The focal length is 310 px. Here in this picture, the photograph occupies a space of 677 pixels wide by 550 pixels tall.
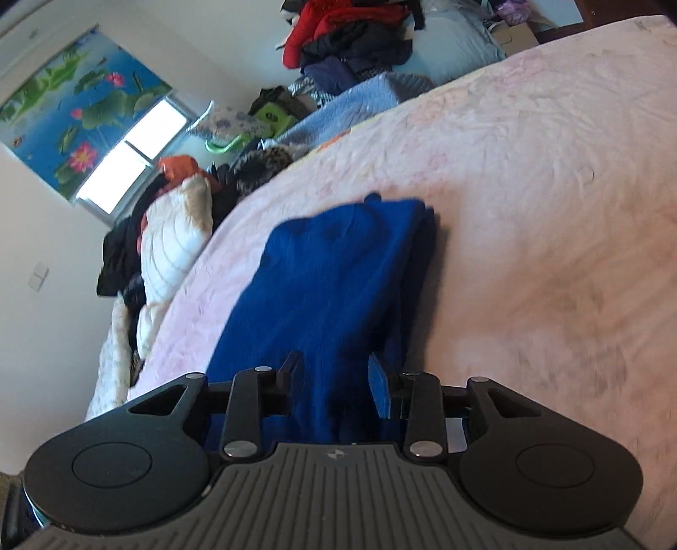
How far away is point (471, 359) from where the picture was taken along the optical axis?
0.516 ft

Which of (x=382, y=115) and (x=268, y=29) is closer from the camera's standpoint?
(x=382, y=115)

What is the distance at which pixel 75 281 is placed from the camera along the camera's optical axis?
148.3 cm

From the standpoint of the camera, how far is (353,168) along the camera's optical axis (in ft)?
1.263

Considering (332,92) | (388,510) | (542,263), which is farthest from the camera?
(332,92)

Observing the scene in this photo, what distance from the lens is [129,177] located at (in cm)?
178.5

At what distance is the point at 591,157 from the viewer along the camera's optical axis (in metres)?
0.152

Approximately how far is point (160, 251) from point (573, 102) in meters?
0.818

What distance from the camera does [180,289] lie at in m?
0.643

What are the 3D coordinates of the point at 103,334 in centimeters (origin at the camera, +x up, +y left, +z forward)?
(-33.8, 149.2, 159.6)

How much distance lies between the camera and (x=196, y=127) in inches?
71.54

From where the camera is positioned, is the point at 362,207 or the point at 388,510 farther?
the point at 362,207

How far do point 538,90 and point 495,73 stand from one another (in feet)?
0.325

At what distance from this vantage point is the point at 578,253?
0.137 m

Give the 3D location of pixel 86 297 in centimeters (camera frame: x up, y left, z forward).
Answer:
(-9.7, 158.5, 153.5)

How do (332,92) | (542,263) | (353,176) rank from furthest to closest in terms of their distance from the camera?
1. (332,92)
2. (353,176)
3. (542,263)

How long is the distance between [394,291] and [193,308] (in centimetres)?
42.5

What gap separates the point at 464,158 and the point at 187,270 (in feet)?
2.075

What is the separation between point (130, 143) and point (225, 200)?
1.794 meters

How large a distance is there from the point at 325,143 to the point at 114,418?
565mm

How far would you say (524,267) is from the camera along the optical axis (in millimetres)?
160

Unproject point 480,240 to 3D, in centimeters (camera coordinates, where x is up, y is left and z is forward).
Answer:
(2.8, -9.8, 19.4)

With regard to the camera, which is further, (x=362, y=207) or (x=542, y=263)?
(x=362, y=207)
